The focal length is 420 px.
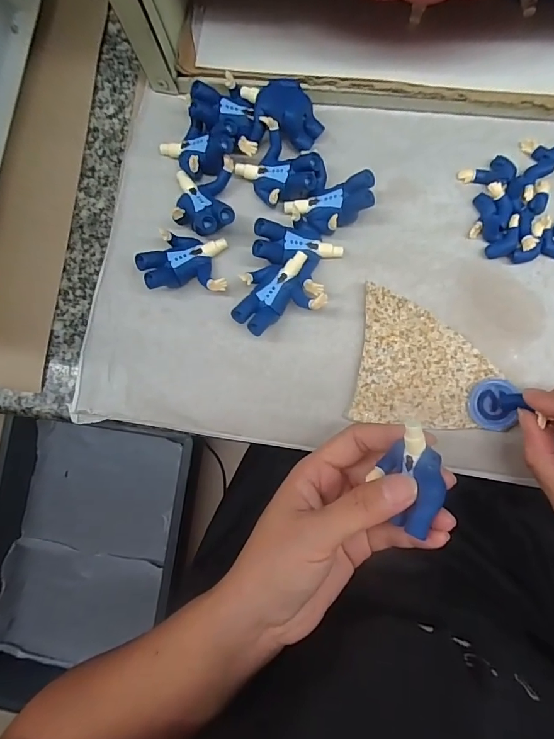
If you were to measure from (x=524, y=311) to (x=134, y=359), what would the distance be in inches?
9.83

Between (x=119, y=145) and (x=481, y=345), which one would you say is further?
(x=119, y=145)

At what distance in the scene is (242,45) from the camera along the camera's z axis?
282 millimetres

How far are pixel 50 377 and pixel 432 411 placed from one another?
246 millimetres

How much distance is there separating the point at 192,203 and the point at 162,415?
137 mm

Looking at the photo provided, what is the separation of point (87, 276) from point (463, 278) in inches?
9.73

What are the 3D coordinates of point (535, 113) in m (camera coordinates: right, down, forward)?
(0.162, -0.161, 0.264)

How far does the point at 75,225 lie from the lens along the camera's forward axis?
289 millimetres

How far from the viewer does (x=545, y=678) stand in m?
0.268

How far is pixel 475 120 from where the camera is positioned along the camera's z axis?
275 millimetres

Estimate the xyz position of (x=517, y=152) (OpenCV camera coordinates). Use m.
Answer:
(0.154, -0.139, 0.268)

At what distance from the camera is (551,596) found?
0.317m

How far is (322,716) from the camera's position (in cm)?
18.2

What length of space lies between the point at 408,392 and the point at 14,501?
101.8 cm

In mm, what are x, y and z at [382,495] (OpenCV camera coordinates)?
(49, 58, 195)

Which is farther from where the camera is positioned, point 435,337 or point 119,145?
point 119,145

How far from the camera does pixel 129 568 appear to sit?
1.030 meters

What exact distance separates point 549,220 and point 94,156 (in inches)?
11.90

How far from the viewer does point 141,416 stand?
0.889 feet

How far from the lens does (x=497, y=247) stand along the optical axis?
25.9 centimetres

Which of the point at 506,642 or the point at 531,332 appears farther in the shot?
the point at 506,642
